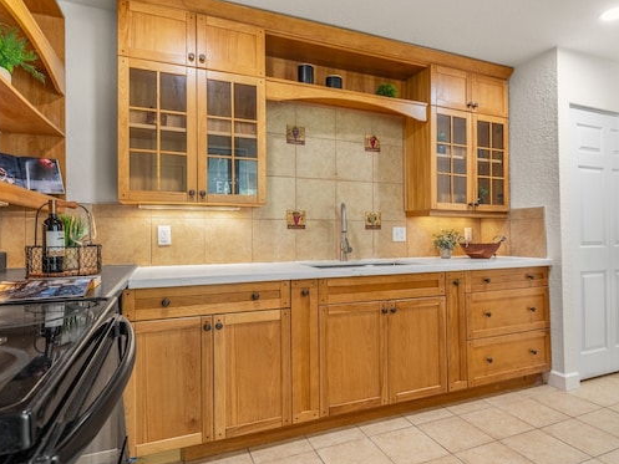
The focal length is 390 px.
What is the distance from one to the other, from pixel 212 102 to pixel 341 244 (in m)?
1.26

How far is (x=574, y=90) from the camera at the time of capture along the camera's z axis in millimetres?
2764

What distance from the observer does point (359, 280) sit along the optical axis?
7.20 ft

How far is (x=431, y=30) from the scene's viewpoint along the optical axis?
2539mm

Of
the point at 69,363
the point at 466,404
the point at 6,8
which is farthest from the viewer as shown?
the point at 466,404

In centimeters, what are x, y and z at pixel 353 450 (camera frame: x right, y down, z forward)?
(23, 112, 199)

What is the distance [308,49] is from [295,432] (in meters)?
2.33

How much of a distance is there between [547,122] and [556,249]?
92 cm

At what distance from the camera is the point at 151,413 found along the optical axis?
1.84 metres

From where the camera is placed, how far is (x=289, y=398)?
206cm

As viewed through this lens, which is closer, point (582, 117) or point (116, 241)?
point (116, 241)

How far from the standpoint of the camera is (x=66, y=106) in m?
2.29

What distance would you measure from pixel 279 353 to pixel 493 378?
58.8 inches

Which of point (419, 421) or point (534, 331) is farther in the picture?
point (534, 331)

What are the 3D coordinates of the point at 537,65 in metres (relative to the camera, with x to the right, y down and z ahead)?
(1.70, -1.25, 2.85)

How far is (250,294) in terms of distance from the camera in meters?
2.01

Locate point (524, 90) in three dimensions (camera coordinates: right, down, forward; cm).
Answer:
(167, -109, 295)

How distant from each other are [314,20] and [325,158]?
2.87ft

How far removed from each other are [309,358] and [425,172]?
1.60m

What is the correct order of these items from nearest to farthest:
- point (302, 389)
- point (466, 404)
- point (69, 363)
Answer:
point (69, 363)
point (302, 389)
point (466, 404)

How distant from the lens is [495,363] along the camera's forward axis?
254 centimetres

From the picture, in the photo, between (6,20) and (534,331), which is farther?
(534,331)

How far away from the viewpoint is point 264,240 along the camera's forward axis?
8.69ft
